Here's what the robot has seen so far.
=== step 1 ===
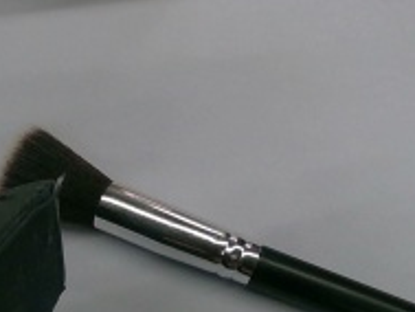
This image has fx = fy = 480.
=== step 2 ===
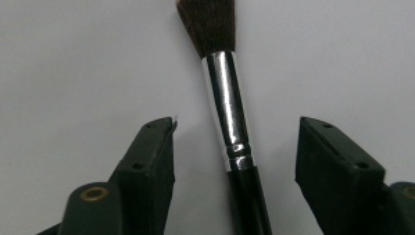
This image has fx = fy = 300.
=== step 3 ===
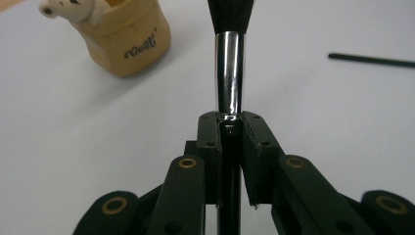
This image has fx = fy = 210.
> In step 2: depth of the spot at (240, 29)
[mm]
132mm
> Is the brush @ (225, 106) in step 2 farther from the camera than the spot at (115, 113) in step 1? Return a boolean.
false
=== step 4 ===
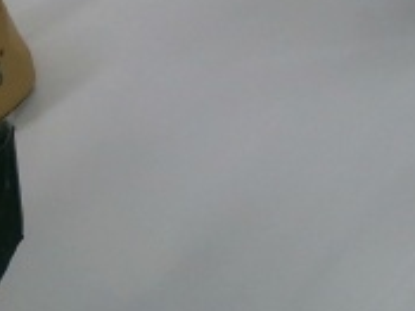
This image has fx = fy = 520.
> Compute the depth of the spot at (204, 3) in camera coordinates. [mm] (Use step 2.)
125mm
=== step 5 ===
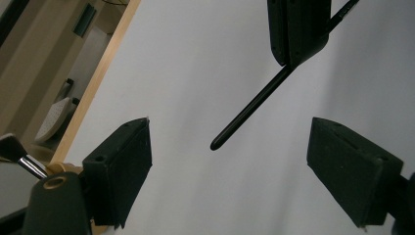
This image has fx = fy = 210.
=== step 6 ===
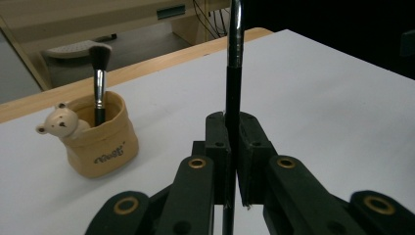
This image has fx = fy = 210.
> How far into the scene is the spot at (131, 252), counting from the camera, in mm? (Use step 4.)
221mm
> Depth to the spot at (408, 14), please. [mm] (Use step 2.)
134mm
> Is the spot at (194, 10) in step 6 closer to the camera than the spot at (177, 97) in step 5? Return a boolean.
false
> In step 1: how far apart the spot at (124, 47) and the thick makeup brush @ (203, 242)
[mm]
88mm
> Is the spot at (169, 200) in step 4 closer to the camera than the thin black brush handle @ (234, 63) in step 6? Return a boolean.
false
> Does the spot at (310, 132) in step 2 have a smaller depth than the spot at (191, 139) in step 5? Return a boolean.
true
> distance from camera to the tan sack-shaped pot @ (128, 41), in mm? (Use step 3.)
183mm
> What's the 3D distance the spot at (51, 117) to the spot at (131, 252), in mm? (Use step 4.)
95mm
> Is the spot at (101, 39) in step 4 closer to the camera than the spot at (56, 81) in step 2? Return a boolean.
false
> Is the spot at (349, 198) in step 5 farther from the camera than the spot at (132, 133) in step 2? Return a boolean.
false
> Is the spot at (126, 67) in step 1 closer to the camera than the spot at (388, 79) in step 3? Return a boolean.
true
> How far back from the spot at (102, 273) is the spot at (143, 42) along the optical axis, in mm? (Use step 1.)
54mm
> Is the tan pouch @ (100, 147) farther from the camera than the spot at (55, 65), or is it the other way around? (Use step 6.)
the spot at (55, 65)
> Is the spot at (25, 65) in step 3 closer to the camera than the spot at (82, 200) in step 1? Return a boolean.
false
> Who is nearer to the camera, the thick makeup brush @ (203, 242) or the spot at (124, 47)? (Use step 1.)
the thick makeup brush @ (203, 242)
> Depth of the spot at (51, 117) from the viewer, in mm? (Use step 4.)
272mm
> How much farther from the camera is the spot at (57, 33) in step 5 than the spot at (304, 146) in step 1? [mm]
1073mm
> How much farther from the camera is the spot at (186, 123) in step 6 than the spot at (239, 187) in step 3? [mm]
241mm
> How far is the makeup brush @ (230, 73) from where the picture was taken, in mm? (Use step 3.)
82mm
